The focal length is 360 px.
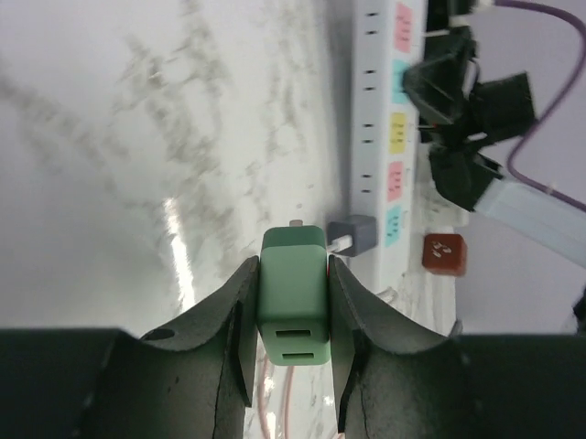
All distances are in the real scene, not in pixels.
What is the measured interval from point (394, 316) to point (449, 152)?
39.3cm

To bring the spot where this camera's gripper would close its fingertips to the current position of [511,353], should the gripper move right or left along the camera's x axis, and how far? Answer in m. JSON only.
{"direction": "right", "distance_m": 0.021}

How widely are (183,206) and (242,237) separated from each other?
4.7cm

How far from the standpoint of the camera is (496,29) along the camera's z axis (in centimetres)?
72.2

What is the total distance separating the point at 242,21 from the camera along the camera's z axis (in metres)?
0.219

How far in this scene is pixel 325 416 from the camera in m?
0.307

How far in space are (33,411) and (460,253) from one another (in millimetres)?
574

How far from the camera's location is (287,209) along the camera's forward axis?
0.259 meters

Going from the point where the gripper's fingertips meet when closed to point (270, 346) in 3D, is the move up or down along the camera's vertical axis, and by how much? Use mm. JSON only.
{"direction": "down", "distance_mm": 27}

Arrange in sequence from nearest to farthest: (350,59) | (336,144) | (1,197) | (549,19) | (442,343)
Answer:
(442,343)
(1,197)
(336,144)
(350,59)
(549,19)

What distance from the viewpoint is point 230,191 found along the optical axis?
211 mm

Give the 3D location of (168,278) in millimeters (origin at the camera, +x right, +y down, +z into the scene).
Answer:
(-64, 28, 176)

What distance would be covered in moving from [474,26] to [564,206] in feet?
1.703

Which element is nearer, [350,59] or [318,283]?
[318,283]

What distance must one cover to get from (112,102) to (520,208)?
0.438m

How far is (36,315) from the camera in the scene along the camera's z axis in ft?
0.421

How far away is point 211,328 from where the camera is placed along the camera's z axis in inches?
3.04

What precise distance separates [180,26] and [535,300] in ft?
2.879

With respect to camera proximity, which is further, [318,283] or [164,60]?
[164,60]

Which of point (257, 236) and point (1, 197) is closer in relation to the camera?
point (1, 197)

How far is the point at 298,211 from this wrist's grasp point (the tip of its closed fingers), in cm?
12.4

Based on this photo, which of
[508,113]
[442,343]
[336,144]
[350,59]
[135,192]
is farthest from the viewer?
[508,113]

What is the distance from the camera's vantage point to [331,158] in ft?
1.036

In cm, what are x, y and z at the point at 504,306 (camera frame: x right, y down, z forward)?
(47.4, 19.8, 81.6)

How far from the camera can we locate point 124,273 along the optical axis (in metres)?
0.156

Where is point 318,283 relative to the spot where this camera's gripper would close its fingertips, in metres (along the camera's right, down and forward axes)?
(0.009, 0.004, -0.022)

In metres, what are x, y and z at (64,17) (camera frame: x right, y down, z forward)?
(-0.090, -0.078, 0.136)
